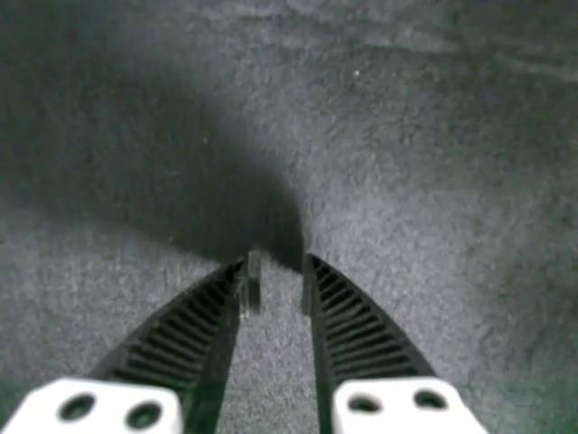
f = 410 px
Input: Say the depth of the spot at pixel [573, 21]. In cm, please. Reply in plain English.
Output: From the viewpoint of this photo, the spot at pixel [573, 21] is 10.8 cm away.
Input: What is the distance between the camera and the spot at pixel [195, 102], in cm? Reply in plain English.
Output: The spot at pixel [195, 102] is at a depth of 11.3 cm.
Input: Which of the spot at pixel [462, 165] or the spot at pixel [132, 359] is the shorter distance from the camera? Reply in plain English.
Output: From the camera's viewpoint, the closer of the spot at pixel [462, 165] and the spot at pixel [132, 359] is the spot at pixel [132, 359].
